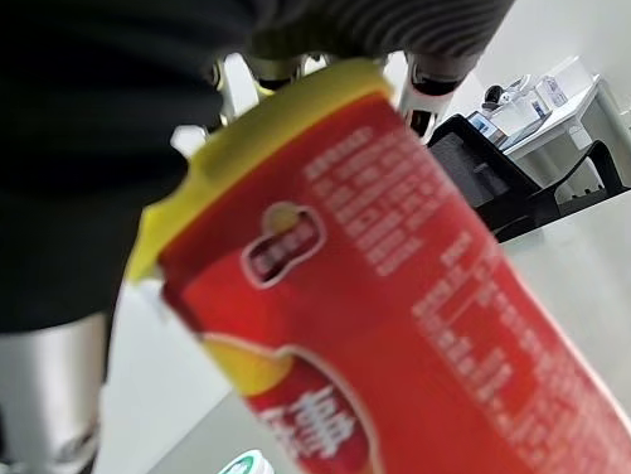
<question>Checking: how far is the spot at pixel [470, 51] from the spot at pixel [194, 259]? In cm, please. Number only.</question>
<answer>7.8</answer>
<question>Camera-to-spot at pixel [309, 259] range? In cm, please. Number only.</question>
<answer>7.7</answer>
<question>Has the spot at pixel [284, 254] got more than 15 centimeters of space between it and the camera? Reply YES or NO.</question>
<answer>NO.</answer>
